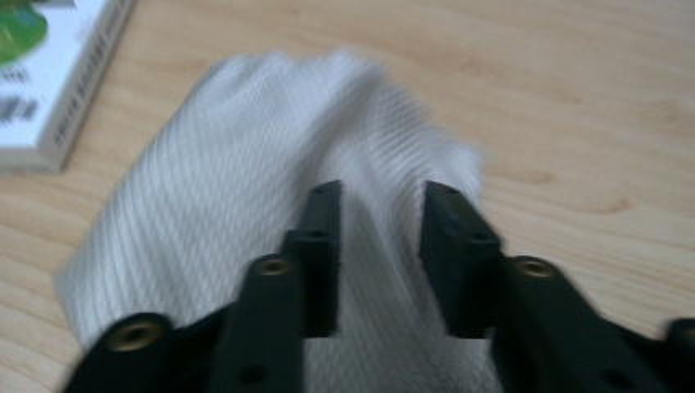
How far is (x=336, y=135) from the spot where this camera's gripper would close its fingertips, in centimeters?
3.3

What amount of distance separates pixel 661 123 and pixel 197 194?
0.726 ft

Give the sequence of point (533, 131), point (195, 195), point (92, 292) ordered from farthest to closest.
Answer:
point (533, 131) → point (195, 195) → point (92, 292)

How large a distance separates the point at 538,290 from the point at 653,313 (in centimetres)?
10.3

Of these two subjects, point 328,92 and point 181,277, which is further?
point 328,92

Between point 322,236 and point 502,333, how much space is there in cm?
4.0

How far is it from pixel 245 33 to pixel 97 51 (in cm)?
7.3

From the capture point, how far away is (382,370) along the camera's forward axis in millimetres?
100

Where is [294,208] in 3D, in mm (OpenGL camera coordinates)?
(-15, -3, -102)

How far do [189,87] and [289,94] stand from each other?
0.08 meters

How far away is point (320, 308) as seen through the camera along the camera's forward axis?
7.8 centimetres

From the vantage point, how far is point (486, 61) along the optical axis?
0.648 ft

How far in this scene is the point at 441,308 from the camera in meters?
0.08

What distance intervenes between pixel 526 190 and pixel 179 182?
0.449 ft

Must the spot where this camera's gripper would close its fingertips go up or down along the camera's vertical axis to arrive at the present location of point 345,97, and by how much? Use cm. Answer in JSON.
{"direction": "up", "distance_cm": 4.3}

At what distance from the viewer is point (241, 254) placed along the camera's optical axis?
91 millimetres

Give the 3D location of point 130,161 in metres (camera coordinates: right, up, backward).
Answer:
(-0.091, 0.015, -0.149)

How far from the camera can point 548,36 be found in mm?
213

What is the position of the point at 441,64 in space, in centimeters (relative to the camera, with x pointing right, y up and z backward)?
(5.2, 7.2, -19.4)

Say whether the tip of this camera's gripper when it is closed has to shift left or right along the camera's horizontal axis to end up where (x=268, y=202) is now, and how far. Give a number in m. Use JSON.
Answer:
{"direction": "left", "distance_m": 0.032}

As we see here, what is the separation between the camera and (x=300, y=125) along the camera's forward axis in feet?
0.37

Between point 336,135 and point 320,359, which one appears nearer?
point 320,359

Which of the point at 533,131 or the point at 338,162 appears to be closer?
the point at 338,162

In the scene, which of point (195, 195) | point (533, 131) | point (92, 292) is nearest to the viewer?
point (92, 292)

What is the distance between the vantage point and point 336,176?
0.10 meters

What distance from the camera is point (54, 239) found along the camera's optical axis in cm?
12.9

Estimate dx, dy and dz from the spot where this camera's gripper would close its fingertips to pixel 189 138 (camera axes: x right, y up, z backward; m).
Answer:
(-0.059, 0.027, -0.001)
